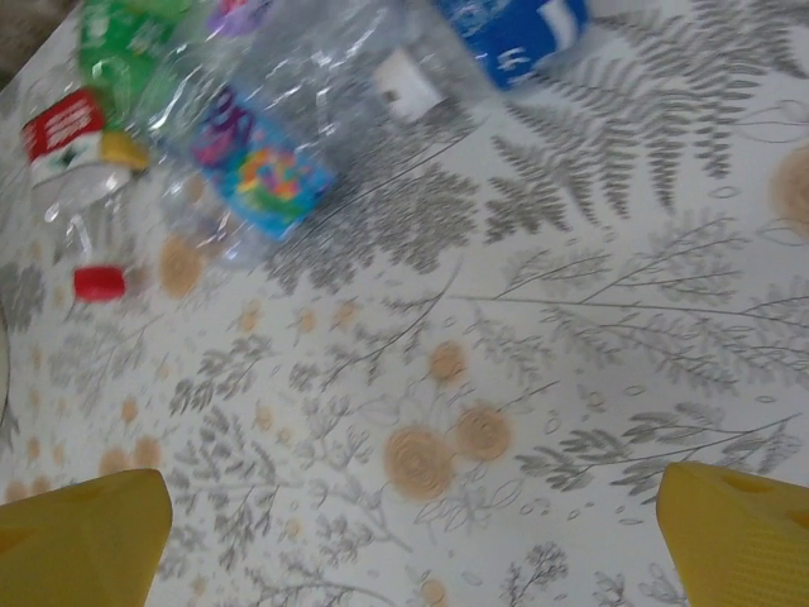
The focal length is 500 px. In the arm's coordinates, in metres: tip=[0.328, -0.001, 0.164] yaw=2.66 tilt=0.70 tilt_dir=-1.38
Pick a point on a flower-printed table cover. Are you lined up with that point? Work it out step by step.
Flower-printed table cover: pixel (569, 380)
Spot straight below the gripper: (565, 404)
Gap right in the image ≈ 0.002 m
Gap up in the image ≈ 0.011 m
Image right, in the arm's axes = (cos(yaw), sin(yaw)) = (cos(2.66), sin(2.66)) = (-0.886, 0.463)
Image up, in the arm's axes = (-sin(yaw), cos(yaw)) = (-0.463, -0.886)
Move = gap right × image right + gap up × image up = 0.002 × (-0.886, 0.463) + 0.011 × (-0.463, -0.886) = (-0.007, -0.009) m
Goal = tip + move = (0.328, -0.001) + (-0.007, -0.009) = (0.321, -0.010) m
Distance to move = √((-0.007)² + (-0.009)²) = 0.011 m
Lined up (within 0.02 m)? 0.011 < 0.02, so yes
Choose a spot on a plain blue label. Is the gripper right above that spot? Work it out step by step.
Plain blue label: pixel (518, 32)
Spot straight below the gripper: (565, 404)
Gap right in the image ≈ -0.001 m
Gap up in the image ≈ 0.151 m
Image right, in the arm's axes = (cos(yaw), sin(yaw)) = (cos(2.66), sin(2.66)) = (-0.886, 0.463)
Image up, in the arm's axes = (-sin(yaw), cos(yaw)) = (-0.463, -0.886)
Move = gap right × image right + gap up × image up = -0.001 × (-0.886, 0.463) + 0.151 × (-0.463, -0.886) = (-0.069, -0.134) m
Goal = tip + move = (0.328, -0.001) + (-0.069, -0.134) = (0.259, -0.135) m
Distance to move = √((-0.069)² + (-0.134)²) = 0.151 m
Lined up (within 0.02 m)? 0.151 ≥ 0.02, so no
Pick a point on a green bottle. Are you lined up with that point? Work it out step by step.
Green bottle: pixel (120, 38)
Spot straight below the gripper: (565, 404)
Gap right in the image ≈ -0.248 m
Gap up in the image ≈ 0.224 m
Image right, in the arm's axes = (cos(yaw), sin(yaw)) = (cos(2.66), sin(2.66)) = (-0.886, 0.463)
Image up, in the arm's axes = (-sin(yaw), cos(yaw)) = (-0.463, -0.886)
Move = gap right × image right + gap up × image up = -0.248 × (-0.886, 0.463) + 0.224 × (-0.463, -0.886) = (0.116, -0.313) m
Goal = tip + move = (0.328, -0.001) + (0.116, -0.313) = (0.444, -0.314) m
Distance to move = √(0.116² + (-0.313)²) = 0.334 m
Lined up (within 0.02 m)? 0.334 ≥ 0.02, so no
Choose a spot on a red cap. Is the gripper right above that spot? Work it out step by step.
Red cap: pixel (99, 283)
Spot straight below the gripper: (565, 404)
Gap right in the image ≈ -0.300 m
Gap up in the image ≈ 0.076 m
Image right, in the arm's axes = (cos(yaw), sin(yaw)) = (cos(2.66), sin(2.66)) = (-0.886, 0.463)
Image up, in the arm's axes = (-sin(yaw), cos(yaw)) = (-0.463, -0.886)
Move = gap right × image right + gap up × image up = -0.300 × (-0.886, 0.463) + 0.076 × (-0.463, -0.886) = (0.231, -0.206) m
Goal = tip + move = (0.328, -0.001) + (0.231, -0.206) = (0.559, -0.207) m
Distance to move = √(0.231² + (-0.206)²) = 0.310 m
Lined up (within 0.02 m)? 0.310 ≥ 0.02, so no
